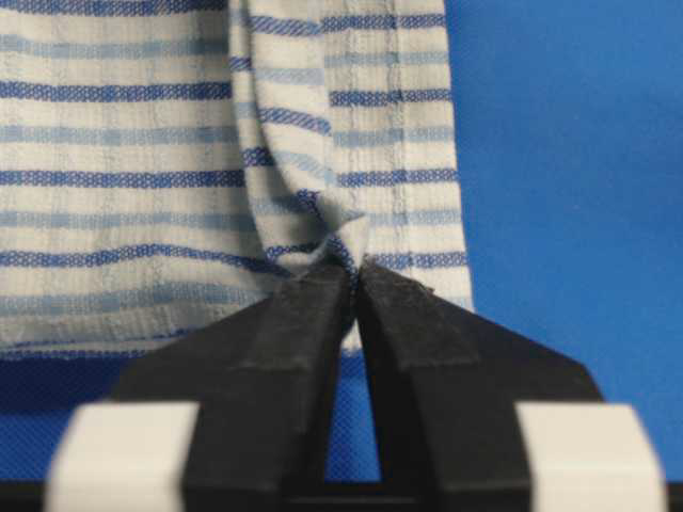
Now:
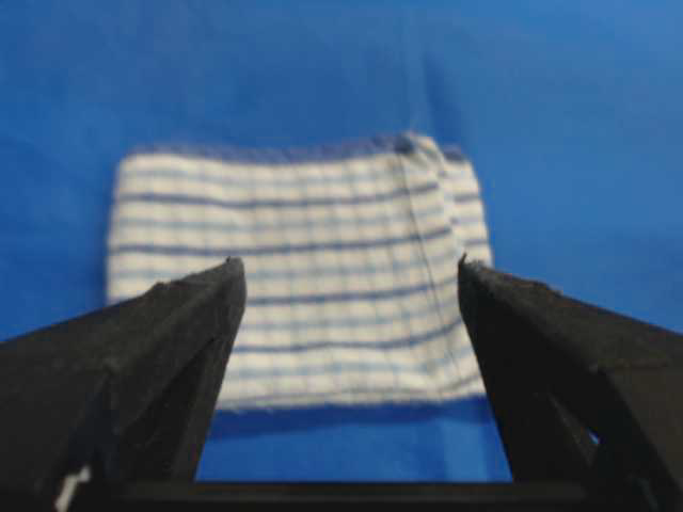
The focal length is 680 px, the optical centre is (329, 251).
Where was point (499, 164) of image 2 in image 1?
out of view
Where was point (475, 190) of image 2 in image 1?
[438, 7]
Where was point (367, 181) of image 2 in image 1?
out of view
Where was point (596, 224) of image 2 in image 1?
[618, 77]
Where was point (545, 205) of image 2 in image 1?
[545, 40]
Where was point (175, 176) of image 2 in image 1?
out of view
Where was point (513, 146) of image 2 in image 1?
out of view
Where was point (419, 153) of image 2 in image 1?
out of view
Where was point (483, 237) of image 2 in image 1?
[446, 88]
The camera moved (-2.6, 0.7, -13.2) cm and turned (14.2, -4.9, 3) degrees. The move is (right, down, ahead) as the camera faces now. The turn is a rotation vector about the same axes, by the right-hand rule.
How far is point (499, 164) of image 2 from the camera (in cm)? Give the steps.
Match in image 1: out of view, so can't triangulate
Estimated depth ≈ 38.2 cm
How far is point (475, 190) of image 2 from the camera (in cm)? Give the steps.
Match in image 1: (438, 7)
Lens distortion: small
With the camera's turn undone = (438, 7) rotated by (-14.2, 4.9, -3) degrees = (483, 176)
Shift in y = 176 - 190 = -14 px
Pixels from centre = 176 - 251 = -75 px
Depth = (focal length * move down - pixels from centre * move ahead) / shift = (680 * 0.7 - (-75) * (-13.2)) / (-14) = (476 - 990) / (-14) = -514 / (-14) = 36.7 cm
